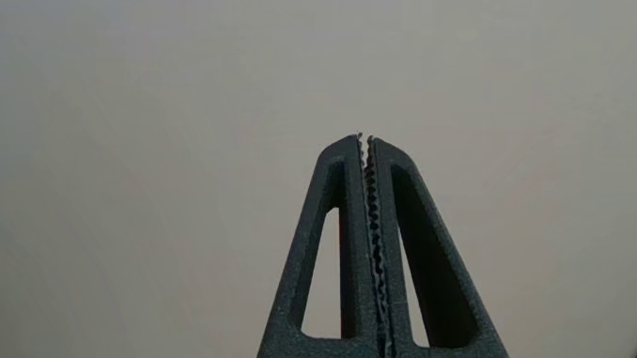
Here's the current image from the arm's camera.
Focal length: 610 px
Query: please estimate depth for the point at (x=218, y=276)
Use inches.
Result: Estimated at 26.9 in.
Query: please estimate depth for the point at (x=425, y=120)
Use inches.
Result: Estimated at 21.9 in.
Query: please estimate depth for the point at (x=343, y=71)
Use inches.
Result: Estimated at 20.8 in.
